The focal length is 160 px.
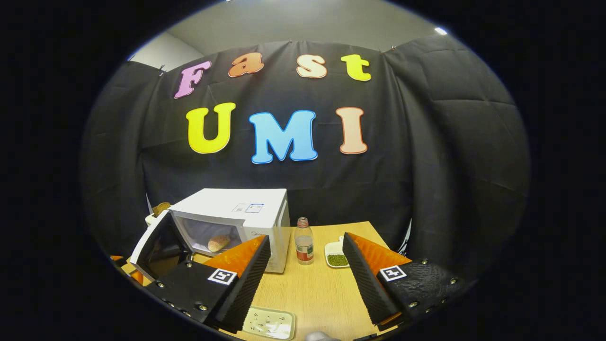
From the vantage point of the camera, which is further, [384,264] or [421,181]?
[421,181]

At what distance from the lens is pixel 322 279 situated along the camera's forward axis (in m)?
0.368

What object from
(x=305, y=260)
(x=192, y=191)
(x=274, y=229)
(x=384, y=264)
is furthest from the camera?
(x=192, y=191)

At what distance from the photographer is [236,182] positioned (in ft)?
2.521

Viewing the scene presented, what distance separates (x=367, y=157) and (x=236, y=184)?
2.421 feet

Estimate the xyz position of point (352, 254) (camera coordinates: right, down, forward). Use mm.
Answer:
(43, 79, 109)

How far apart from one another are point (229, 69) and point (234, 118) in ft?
1.336

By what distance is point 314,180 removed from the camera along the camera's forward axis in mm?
796

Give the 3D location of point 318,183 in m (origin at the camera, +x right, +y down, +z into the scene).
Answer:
(0.080, 0.056, 0.799)

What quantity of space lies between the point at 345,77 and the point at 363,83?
0.114 metres

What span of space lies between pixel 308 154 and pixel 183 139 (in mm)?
771

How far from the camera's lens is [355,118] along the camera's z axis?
0.751 metres

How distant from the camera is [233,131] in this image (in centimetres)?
72.0

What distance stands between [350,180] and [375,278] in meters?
0.767

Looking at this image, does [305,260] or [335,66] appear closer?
[305,260]

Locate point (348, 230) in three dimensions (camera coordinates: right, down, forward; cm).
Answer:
(21.4, 31.2, 66.2)

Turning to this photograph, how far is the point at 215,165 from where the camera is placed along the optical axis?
740 millimetres

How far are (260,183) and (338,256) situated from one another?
1.816ft

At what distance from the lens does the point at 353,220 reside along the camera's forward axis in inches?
32.81

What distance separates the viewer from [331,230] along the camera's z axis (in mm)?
675

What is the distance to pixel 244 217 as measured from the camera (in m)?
0.376

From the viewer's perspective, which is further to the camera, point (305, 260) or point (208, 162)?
point (208, 162)

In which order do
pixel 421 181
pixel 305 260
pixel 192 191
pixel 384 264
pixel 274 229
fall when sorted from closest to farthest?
pixel 384 264 < pixel 274 229 < pixel 305 260 < pixel 421 181 < pixel 192 191
